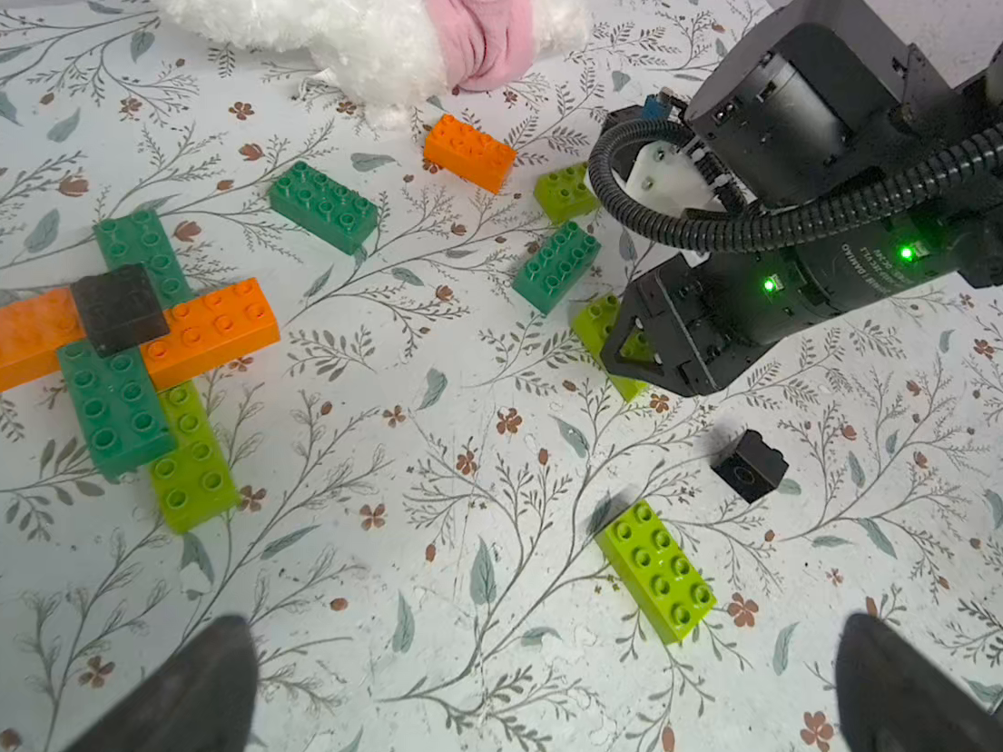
Moving the black square over to the plush toy requires a horizontal shift in the frame to the left.
In the camera's frame, moving the loose lime brick at (654,571) to where the black square at (749,466) is takes 65 millimeters to the right, 43 millimeters up and 42 millimeters forward.
Along the image's vertical axis, the black square is displaced from the plush toy in this direction: down.
Carrying the half-built pinwheel to the loose lime brick at (654,571) means a horizontal move to the right in the frame.
The vertical direction in the picture that takes the half-built pinwheel to the loose lime brick at (654,571) is down.
